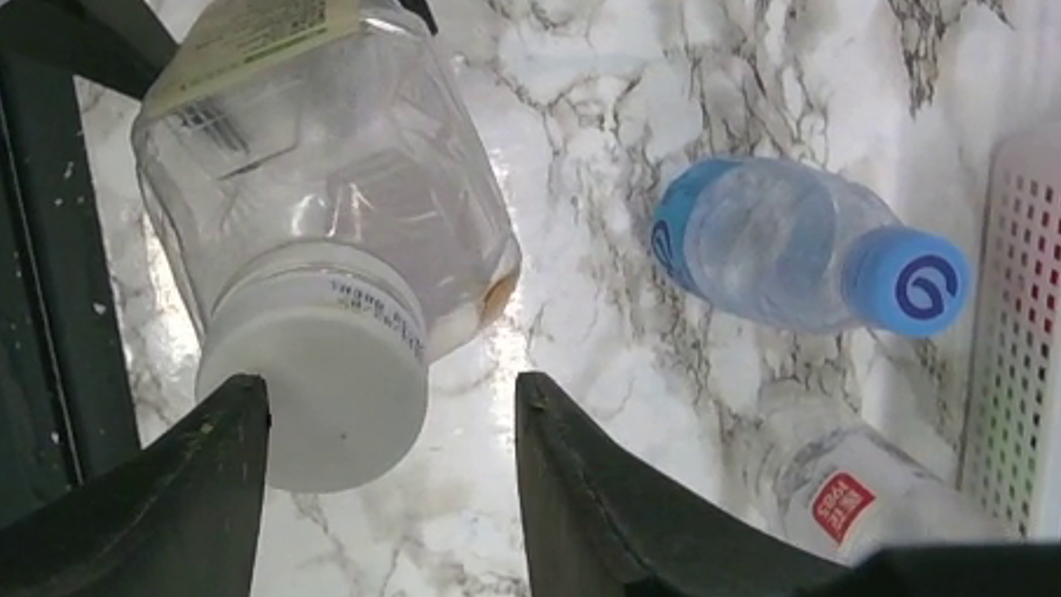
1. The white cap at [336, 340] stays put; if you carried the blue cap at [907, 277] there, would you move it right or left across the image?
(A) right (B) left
B
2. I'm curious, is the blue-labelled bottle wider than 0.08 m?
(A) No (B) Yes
A
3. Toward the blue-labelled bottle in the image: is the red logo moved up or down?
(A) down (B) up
B
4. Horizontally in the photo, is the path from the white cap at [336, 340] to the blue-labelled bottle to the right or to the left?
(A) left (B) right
B
